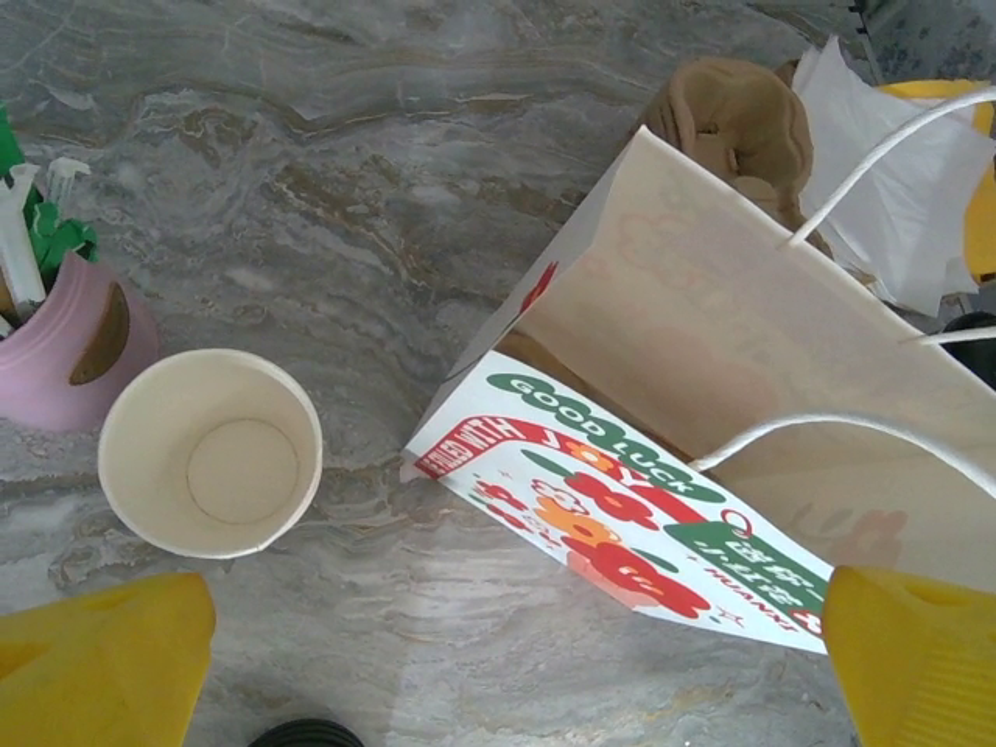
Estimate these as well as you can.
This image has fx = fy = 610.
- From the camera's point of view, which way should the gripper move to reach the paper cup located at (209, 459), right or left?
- left
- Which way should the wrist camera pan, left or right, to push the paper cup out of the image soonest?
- right
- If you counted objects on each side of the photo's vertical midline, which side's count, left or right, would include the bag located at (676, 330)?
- right
